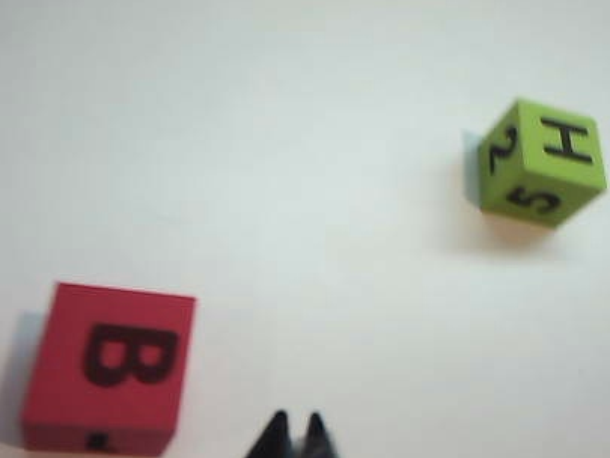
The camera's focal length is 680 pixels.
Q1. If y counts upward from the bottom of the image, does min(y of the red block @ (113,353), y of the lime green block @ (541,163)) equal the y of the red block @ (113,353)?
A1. Yes.

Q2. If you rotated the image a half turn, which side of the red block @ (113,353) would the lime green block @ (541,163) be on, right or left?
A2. Left.

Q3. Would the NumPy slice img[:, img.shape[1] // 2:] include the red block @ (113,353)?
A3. No.

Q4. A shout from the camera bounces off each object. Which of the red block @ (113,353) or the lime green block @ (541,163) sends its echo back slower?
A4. The lime green block.

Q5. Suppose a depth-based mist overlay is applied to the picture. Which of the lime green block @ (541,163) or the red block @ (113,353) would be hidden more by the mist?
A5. The lime green block.

